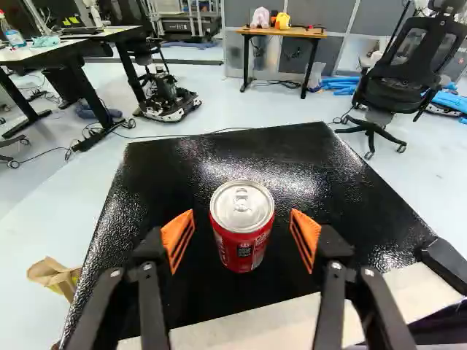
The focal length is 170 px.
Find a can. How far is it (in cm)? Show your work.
Pixel: (242, 203)
Endpoints: (212, 226), (271, 226)
Size in pixels = 271 - 212 = 59 px
Real size ≈ 4.8 cm
Depth = focal length × real size / size in pixels = 170 × 4.8 / 59 = 13.8 cm
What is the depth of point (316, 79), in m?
2.483
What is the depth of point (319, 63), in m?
2.372
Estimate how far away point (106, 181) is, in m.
1.373
